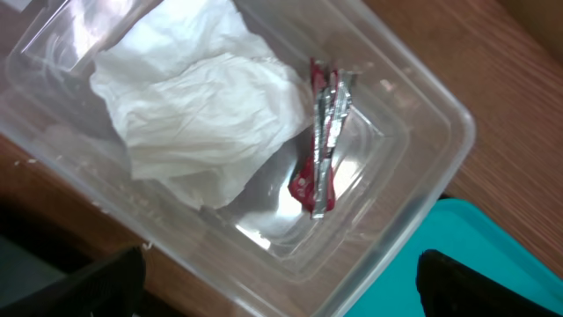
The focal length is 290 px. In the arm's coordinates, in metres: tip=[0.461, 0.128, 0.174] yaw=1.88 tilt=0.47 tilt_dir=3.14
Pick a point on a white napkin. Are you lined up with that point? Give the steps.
White napkin: at (200, 92)
Where the gripper would land: (252, 192)
Gap right in the picture ~ -0.045 m
Gap up in the picture ~ 0.085 m
Picture right, in the arm's axes = (cos(yaw), sin(yaw)) = (cos(1.88), sin(1.88)) = (-0.304, 0.953)
Picture up, in the arm's axes = (-sin(yaw), cos(yaw)) = (-0.953, -0.304)
Move = gap right * picture right + gap up * picture up = -0.045 * (-0.304, 0.953) + 0.085 * (-0.953, -0.304) = (-0.067, -0.069) m
Target = tip + move = (0.461, 0.128) + (-0.067, -0.069) = (0.394, 0.059) m
Distance to move = sqrt((-0.067)**2 + (-0.069)**2) = 0.096 m
Lined up (within 0.02 m)? 0.096 >= 0.02, so no
